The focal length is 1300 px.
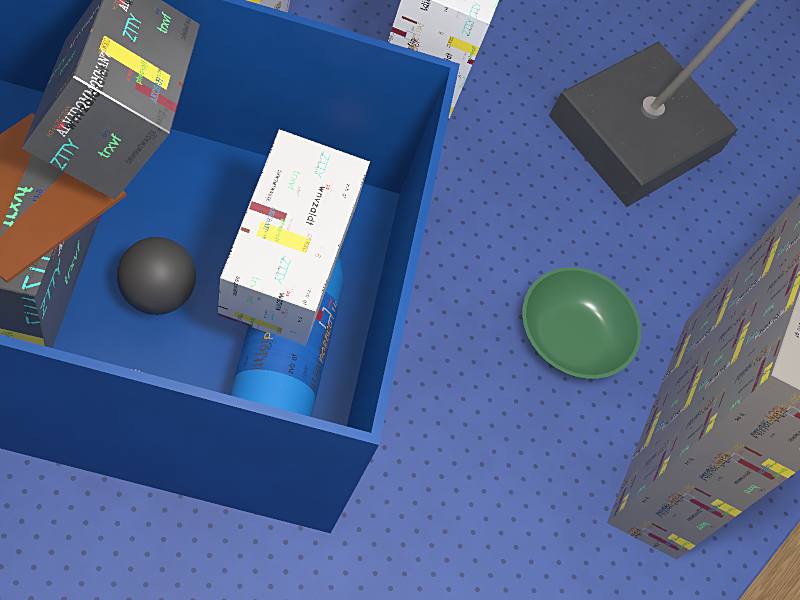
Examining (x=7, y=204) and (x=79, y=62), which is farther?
(x=7, y=204)

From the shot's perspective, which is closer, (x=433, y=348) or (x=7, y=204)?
(x=7, y=204)

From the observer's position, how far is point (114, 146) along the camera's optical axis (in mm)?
838

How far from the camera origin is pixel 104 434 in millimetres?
839

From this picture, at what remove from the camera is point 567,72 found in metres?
1.168

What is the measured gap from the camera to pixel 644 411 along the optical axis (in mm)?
1021

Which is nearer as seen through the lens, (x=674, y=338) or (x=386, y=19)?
(x=674, y=338)

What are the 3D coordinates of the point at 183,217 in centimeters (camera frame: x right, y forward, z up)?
(-16.8, 100.9, 6.4)

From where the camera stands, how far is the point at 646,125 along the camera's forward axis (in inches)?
43.62

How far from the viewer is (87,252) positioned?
974mm

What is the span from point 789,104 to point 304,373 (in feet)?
1.878

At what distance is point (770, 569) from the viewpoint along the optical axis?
77.79 inches

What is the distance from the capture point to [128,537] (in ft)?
2.909

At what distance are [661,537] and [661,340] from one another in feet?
0.581

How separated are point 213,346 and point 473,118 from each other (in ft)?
1.044

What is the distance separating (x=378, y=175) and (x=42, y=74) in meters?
0.274

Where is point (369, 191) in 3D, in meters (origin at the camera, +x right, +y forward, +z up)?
(-0.025, 1.058, 0.088)
